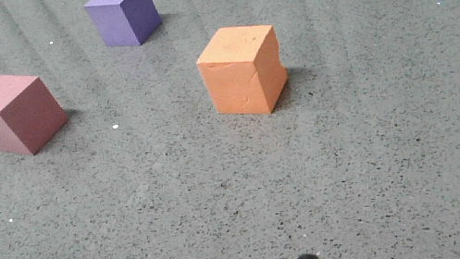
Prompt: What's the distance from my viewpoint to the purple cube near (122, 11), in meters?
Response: Approximately 0.580 m.

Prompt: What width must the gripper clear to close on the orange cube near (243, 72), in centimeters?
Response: I'd say 8.4 cm.

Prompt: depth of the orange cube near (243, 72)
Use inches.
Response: The orange cube near (243, 72) sits about 16.5 in away.

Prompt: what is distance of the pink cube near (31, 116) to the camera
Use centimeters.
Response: Depth: 47.7 cm.

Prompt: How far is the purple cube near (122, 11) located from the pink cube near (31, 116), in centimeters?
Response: Roughly 18.5 cm in a straight line.

